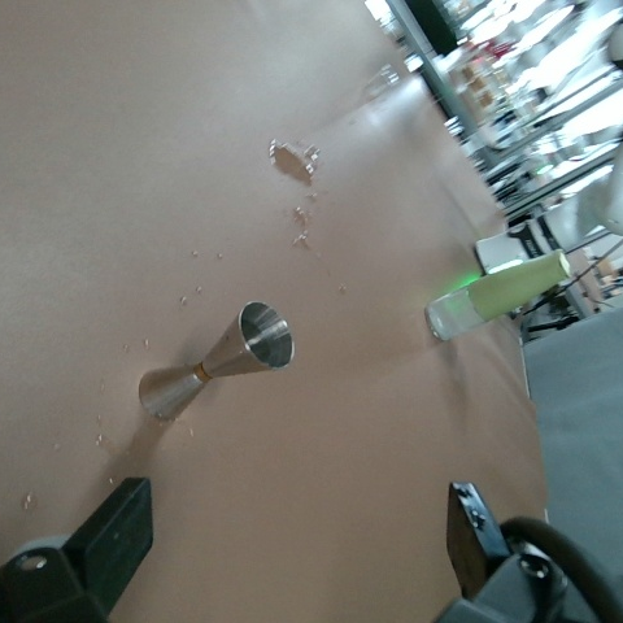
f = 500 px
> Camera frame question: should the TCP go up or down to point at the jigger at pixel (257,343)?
Up
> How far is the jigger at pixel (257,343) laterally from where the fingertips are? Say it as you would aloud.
Left by forty millimetres
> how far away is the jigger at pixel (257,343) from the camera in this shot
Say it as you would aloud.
Three hundred forty millimetres
